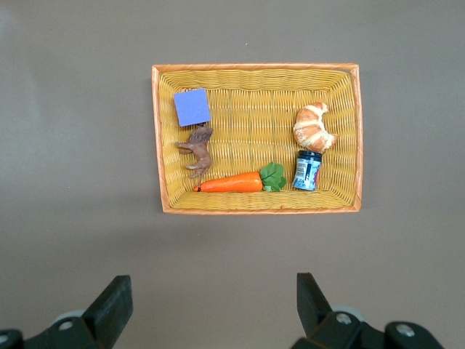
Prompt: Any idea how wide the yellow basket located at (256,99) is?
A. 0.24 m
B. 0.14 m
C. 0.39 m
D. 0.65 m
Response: C

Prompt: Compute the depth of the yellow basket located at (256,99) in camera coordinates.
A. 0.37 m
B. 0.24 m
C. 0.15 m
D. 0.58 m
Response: D

